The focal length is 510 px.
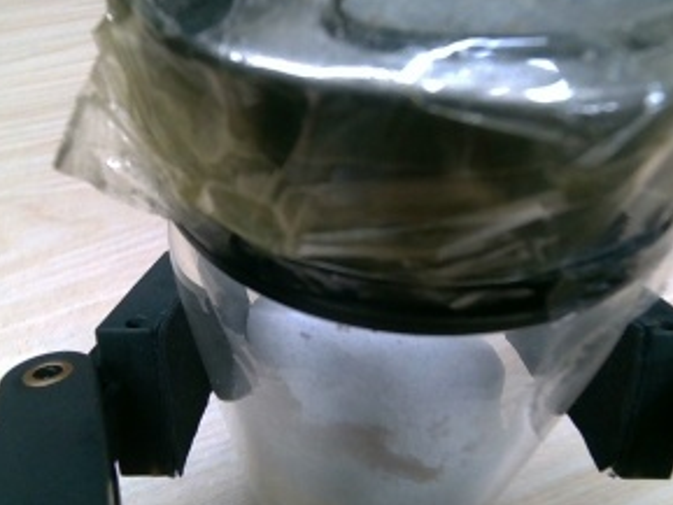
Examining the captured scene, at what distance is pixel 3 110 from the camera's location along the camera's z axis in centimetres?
27.6

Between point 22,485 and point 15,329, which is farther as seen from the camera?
point 15,329

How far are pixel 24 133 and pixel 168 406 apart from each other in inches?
9.80

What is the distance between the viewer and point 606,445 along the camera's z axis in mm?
81

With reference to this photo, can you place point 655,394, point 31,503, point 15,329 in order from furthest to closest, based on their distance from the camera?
point 15,329
point 655,394
point 31,503

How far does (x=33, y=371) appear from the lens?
0.068 meters

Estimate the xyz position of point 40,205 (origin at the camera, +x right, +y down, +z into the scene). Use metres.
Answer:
(-0.136, -0.022, 0.231)

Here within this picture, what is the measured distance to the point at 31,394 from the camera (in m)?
0.064

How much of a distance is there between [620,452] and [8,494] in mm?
82

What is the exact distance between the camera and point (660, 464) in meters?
0.079

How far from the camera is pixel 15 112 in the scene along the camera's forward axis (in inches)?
10.79

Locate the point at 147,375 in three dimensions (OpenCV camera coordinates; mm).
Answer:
(-27, 18, 73)

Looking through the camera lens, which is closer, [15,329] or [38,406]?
[38,406]

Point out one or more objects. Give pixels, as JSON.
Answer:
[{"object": "small glass jar", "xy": [364, 434]}]

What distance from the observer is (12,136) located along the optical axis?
0.859 ft

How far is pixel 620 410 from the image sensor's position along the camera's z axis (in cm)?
7.7
